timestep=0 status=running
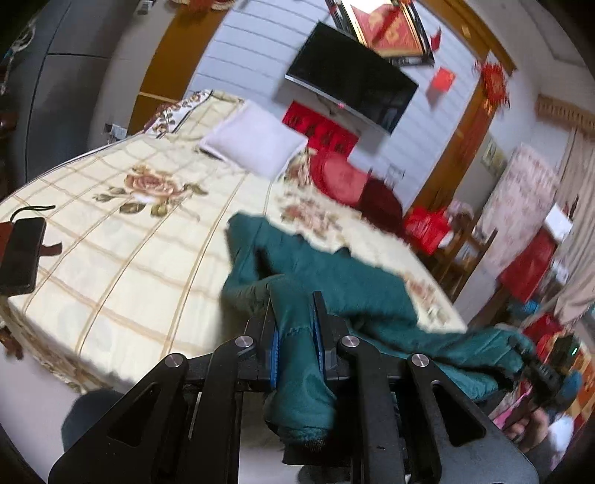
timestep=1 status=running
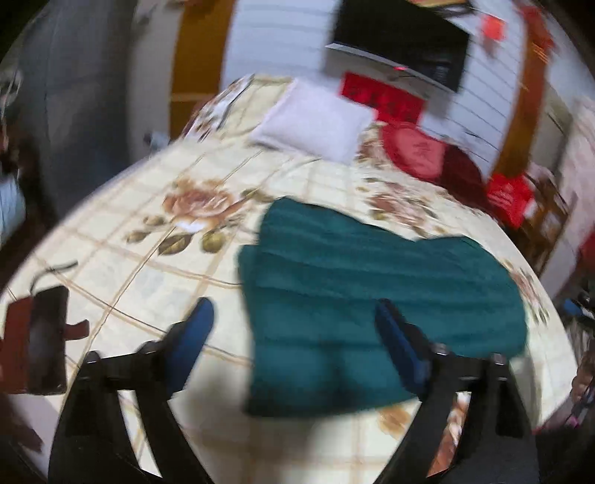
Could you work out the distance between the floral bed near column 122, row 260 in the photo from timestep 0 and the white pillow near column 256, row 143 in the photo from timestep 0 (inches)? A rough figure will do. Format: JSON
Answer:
{"estimate_in": 33}
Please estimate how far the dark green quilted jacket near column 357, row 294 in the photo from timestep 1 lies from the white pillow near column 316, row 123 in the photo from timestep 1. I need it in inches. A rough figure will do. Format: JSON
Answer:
{"estimate_in": 30}
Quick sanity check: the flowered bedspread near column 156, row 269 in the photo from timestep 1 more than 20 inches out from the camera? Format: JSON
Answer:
{"estimate": false}
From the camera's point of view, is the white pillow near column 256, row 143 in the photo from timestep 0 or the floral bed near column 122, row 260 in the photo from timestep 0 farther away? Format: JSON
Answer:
{"estimate": "white pillow"}
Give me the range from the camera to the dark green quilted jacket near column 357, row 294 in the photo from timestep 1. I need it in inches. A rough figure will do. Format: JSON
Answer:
{"estimate_in": 8}
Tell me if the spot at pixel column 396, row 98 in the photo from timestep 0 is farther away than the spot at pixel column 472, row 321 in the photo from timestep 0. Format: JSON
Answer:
{"estimate": false}
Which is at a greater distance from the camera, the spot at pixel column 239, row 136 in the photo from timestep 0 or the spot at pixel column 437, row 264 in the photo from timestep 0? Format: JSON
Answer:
{"estimate": "spot at pixel column 437, row 264 in the photo from timestep 0"}
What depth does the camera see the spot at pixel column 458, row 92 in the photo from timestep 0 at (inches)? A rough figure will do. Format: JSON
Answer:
{"estimate_in": 45}
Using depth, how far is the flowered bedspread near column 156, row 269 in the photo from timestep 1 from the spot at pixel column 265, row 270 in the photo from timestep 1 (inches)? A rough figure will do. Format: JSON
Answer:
{"estimate_in": 7}
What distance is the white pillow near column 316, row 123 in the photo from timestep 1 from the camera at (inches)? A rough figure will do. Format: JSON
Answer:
{"estimate_in": 31}
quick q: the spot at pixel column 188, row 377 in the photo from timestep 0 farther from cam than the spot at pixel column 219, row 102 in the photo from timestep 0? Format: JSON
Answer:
{"estimate": false}
